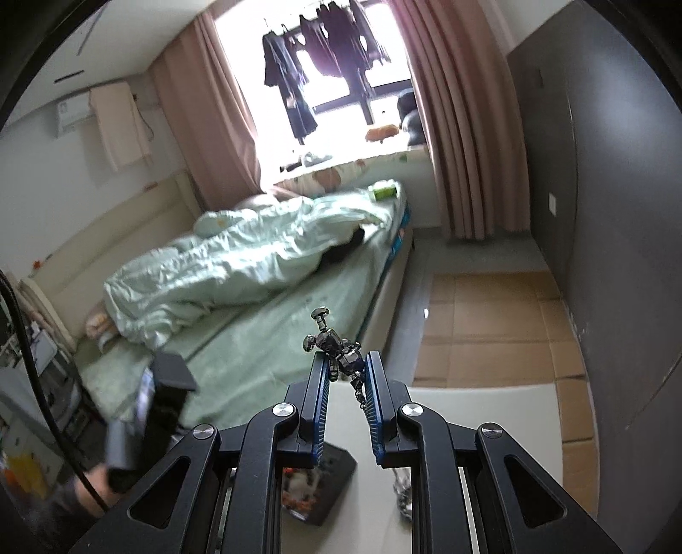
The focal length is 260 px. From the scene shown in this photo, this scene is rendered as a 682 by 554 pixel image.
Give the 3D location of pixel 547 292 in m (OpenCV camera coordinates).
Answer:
(0.974, 0.000, 0.986)

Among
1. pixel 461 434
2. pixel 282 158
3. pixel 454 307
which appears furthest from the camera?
pixel 282 158

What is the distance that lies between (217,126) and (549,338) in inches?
94.72

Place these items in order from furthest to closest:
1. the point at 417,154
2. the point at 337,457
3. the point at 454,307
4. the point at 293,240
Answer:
the point at 417,154 → the point at 454,307 → the point at 293,240 → the point at 337,457

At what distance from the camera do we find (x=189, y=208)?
2.124m

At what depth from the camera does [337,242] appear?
833 mm

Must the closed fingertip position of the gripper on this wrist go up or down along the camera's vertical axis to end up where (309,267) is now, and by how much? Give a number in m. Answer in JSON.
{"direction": "up", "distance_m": 0.116}

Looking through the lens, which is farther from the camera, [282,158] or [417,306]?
[282,158]

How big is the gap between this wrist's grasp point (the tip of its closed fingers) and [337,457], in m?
0.253

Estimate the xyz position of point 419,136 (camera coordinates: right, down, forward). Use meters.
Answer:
(0.467, -0.986, 1.394)

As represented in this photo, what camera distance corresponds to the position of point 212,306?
858mm

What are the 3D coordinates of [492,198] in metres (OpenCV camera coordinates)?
(0.884, -0.563, 1.319)

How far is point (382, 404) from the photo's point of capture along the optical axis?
0.258 ft

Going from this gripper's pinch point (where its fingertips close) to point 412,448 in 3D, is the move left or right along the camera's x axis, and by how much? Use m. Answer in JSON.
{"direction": "right", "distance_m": 0.018}

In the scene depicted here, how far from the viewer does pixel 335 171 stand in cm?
168.3

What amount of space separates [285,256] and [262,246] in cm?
32.5

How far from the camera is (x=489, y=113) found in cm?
101.9

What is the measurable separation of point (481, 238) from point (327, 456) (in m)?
1.535

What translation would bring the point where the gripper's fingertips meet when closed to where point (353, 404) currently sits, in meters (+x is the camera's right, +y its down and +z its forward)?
(0.013, 0.149, 0.283)

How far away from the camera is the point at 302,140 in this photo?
8.108ft

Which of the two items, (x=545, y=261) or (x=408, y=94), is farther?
(x=408, y=94)

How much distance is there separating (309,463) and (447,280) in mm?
1386

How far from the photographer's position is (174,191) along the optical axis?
1.974 metres

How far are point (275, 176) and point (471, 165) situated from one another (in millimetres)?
1638

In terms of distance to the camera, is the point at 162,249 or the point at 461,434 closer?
the point at 461,434

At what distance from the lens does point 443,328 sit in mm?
1068

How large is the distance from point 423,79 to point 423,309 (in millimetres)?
1242
